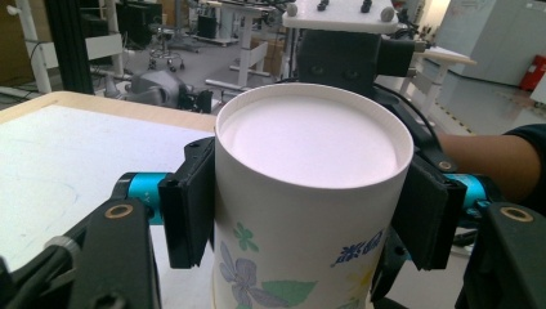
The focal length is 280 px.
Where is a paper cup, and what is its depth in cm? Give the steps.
Pixel: (316, 147)
Endpoints: (217, 195), (397, 199)
Span in the image = sqrt((397 - 217)^2 + (199 - 195)^2) = 180 px
Physical span: about 4.5 cm
Depth = focal length * physical span / span in the image = 280 * 4.5 / 180 = 7.0 cm
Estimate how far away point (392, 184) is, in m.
0.063
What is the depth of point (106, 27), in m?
2.298
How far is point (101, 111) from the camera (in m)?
0.520
